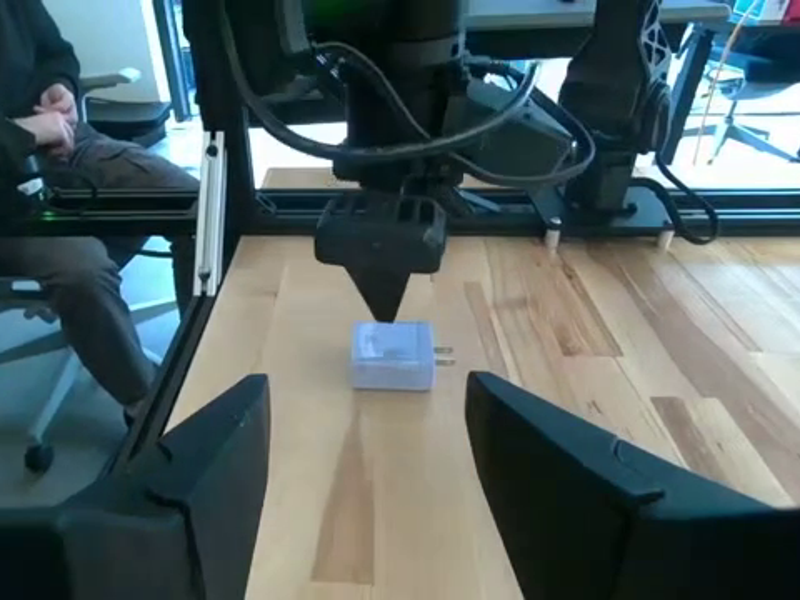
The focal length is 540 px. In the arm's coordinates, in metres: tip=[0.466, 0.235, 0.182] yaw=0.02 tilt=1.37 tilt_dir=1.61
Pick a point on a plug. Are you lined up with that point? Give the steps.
Plug: pixel (392, 352)
Where the gripper would land if lowered vertically: below the image
Offset right in the image ≈ 0.020 m
Offset up in the image ≈ 0.206 m
Image right, in the arm's axes = (cos(yaw), sin(yaw)) = (cos(0.02), sin(0.02)) = (1.000, 0.020)
Image up, in the arm's axes = (-sin(yaw), cos(yaw)) = (-0.020, 1.000)
Move = offset right * image right + offset up * image up = 0.020 * (1.000, 0.020) + 0.206 * (-0.020, 1.000) = (0.016, 0.206) m
Target = tip + move = (0.466, 0.235) + (0.016, 0.206) = (0.482, 0.441) m
Length of the move = sqrt(0.016^2 + 0.206^2) = 0.207 m
Lined up (within 0.02 m)? 0.207 >= 0.02, so no
